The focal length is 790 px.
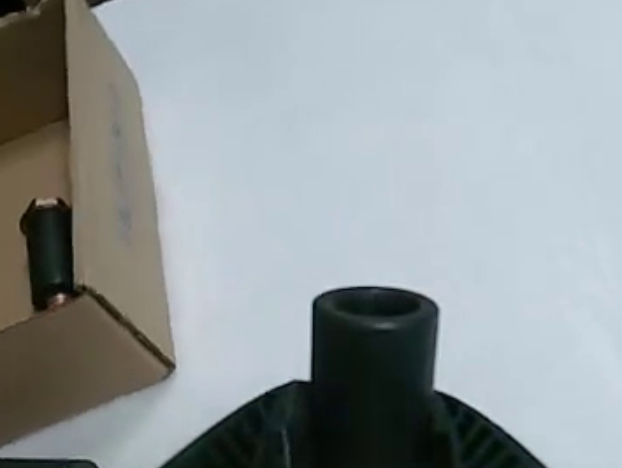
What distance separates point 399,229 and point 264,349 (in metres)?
0.06

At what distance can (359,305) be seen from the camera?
0.13m

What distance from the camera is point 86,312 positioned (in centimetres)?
23.9

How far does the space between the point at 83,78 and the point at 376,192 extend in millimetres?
112

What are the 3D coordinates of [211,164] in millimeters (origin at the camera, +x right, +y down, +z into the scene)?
(-39, -28, 327)

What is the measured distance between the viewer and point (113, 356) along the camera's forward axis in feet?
0.84

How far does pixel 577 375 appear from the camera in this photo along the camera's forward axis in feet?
0.72

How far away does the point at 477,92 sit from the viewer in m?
0.30

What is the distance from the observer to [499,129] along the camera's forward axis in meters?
0.29

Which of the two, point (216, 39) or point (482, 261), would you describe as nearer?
point (482, 261)

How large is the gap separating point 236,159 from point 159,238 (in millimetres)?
45

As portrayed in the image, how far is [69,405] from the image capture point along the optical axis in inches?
10.58

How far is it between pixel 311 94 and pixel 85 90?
0.09 metres

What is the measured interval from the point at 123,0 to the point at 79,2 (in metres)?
0.09

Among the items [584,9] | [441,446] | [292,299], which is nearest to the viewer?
[441,446]

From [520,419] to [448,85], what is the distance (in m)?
0.14

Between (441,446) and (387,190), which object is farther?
(387,190)

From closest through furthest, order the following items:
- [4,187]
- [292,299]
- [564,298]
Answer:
1. [564,298]
2. [292,299]
3. [4,187]

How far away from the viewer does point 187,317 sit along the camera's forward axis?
28.5cm

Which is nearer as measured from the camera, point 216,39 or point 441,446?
point 441,446

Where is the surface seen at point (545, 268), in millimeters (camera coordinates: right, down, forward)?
(74, 11, 246)

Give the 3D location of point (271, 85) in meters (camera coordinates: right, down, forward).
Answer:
(-0.016, -0.062, 0.343)

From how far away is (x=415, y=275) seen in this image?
0.26 m
